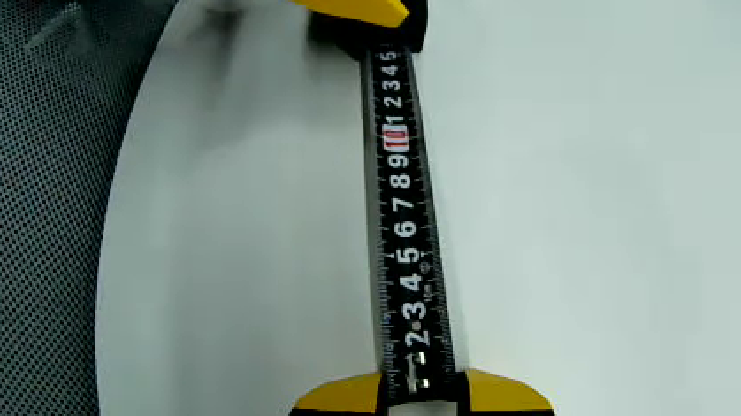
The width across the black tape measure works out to 2.1 cm.
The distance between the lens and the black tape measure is 10.8 cm.
